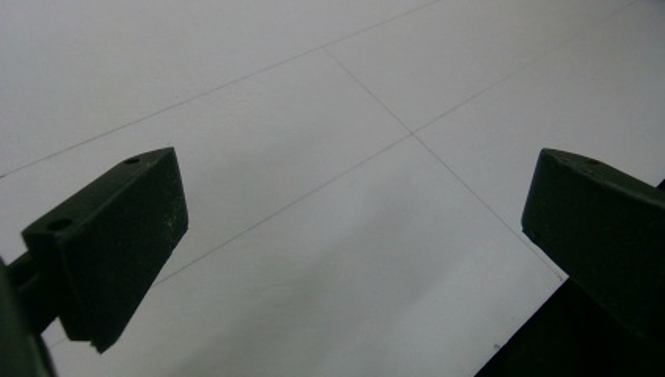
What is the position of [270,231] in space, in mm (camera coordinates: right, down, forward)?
(-30, 21, 165)

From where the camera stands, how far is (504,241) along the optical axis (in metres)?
0.172

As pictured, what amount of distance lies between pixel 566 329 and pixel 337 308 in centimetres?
10.4

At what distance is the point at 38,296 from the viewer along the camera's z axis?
0.053 metres

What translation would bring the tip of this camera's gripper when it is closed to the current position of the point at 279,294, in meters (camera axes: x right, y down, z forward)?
(-0.028, 0.051, 0.042)

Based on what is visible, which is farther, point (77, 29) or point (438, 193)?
point (77, 29)

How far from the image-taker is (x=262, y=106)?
0.205 meters

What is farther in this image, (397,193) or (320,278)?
(397,193)

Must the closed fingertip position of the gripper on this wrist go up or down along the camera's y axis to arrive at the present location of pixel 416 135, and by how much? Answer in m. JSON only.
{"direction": "up", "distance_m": 0.027}

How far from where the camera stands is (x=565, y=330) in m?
0.152

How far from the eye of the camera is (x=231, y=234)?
162 mm

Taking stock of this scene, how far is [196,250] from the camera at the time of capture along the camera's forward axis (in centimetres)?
15.7

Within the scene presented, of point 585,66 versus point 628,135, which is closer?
point 628,135

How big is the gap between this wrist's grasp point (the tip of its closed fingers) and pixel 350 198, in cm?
7.0

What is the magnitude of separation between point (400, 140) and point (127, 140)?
152 mm

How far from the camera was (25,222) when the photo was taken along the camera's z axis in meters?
0.157

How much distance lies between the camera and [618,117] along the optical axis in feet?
0.738

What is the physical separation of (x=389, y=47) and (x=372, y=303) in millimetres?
178

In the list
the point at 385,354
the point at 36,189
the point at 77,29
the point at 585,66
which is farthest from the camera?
the point at 585,66

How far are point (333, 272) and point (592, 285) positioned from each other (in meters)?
0.104

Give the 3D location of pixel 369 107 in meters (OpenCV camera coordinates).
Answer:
(0.023, -0.050, 0.211)

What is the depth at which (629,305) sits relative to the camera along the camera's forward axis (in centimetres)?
6.1

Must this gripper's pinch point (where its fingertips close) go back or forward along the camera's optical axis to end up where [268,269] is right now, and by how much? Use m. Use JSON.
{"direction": "forward", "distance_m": 0.047}

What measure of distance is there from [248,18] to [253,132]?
10.8cm

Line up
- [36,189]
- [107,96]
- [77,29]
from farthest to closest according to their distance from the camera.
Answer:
[77,29] > [107,96] > [36,189]

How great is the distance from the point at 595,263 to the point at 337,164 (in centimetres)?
13.3

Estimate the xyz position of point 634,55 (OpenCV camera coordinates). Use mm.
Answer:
(233, -103, 261)
